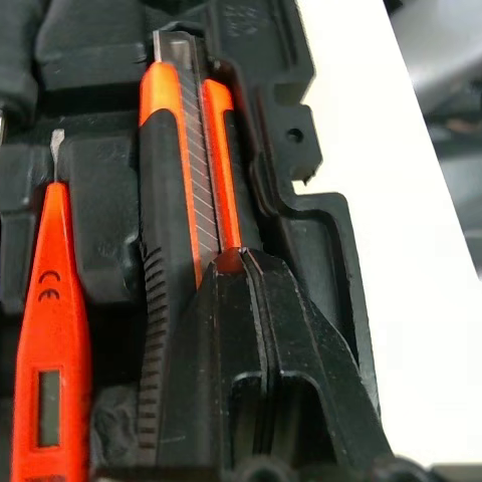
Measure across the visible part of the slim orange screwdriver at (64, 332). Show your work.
Actual size ≈ 1.6 cm
Opposite edges: (22, 331), (89, 334)
Size in the image = √((89 − 22)² + (334 − 331)²) = 67 px
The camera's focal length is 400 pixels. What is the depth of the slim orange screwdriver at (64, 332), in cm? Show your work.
Distance from the camera = focal length × actual size ÷ size in the image = 400 × 1.6 ÷ 67 = 9.6 cm
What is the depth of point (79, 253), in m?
0.101
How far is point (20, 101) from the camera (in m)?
0.119
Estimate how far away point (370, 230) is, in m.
0.124
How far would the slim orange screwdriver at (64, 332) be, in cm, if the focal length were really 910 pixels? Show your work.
Distance from the camera = focal length × actual size ÷ size in the image = 910 × 1.6 ÷ 67 = 21.7 cm
